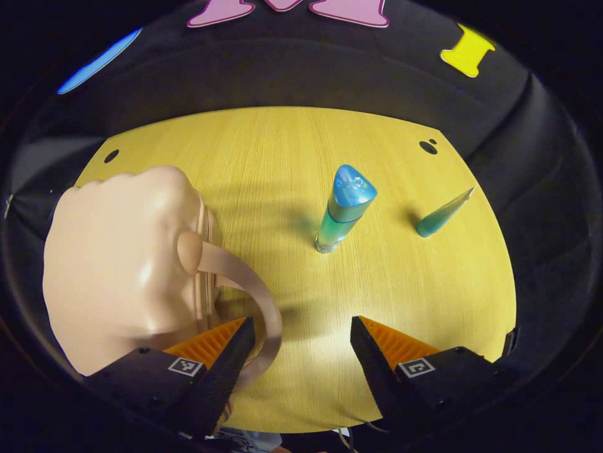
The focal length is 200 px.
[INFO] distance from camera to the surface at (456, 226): 12.2 in
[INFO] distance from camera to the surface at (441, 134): 18.1 in
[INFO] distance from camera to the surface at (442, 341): 8.1 in
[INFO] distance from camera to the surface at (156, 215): 5.0 in
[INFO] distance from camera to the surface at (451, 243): 11.5 in
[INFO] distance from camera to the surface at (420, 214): 12.2 in
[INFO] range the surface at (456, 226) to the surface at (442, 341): 9.6 in
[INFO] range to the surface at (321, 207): 11.7 in
